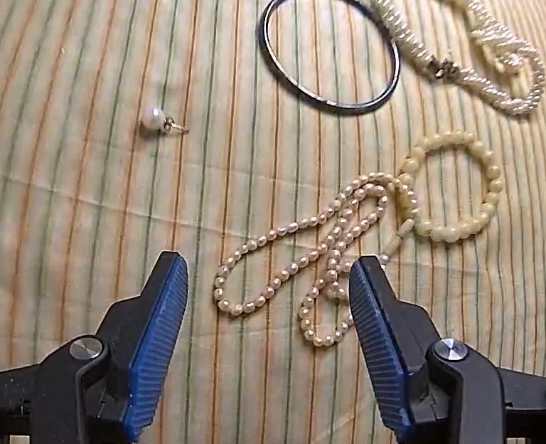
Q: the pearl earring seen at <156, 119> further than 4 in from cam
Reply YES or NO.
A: YES
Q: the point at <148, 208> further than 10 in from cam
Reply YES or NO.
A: NO
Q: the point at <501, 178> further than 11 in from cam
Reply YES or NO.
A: NO
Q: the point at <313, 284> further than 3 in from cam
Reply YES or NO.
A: YES
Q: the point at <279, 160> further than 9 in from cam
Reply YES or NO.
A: NO
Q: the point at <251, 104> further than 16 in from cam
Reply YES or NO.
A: NO
